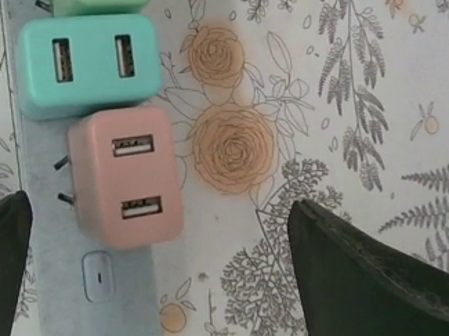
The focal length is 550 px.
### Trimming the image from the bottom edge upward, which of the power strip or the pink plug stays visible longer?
the pink plug

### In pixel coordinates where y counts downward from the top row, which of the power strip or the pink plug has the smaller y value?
the pink plug

